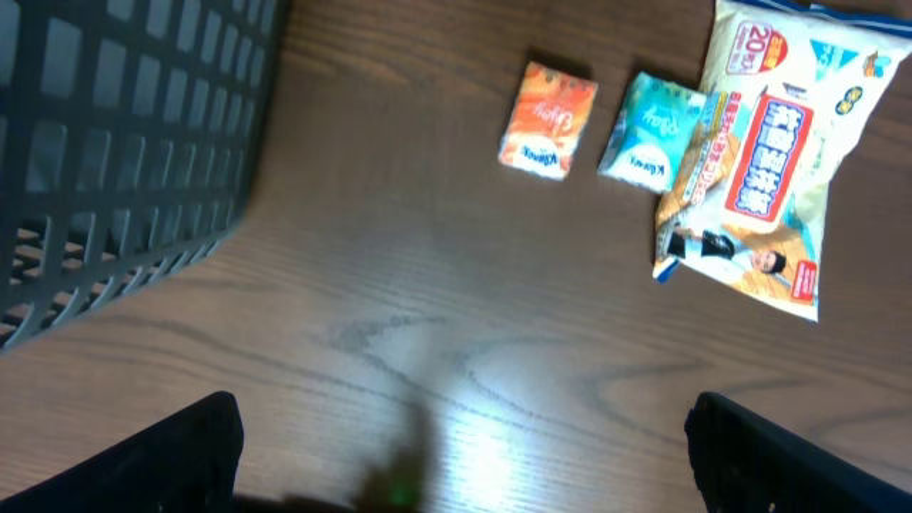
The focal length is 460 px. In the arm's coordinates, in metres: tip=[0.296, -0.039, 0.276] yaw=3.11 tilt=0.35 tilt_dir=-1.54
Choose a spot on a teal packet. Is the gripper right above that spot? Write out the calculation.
Teal packet: pixel (663, 107)
Where the gripper would land: (468, 261)
Gap right in the image ≈ 0.137 m
Gap up in the image ≈ 0.115 m
Image right, in the arm's axes = (cos(yaw), sin(yaw)) = (cos(3.11), sin(3.11)) = (-1.000, 0.032)
Image up, in the arm's axes = (-sin(yaw), cos(yaw)) = (-0.032, -1.000)
Move = gap right × image right + gap up × image up = 0.137 × (-1.000, 0.032) + 0.115 × (-0.032, -1.000) = (-0.141, -0.111) m
Target = tip + move = (0.296, -0.039) + (-0.141, -0.111) = (0.155, -0.150) m
Length of the move = √((-0.141)² + (-0.111)²) = 0.179 m
Lined up (within 0.02 m)? 0.179 ≥ 0.02, so no
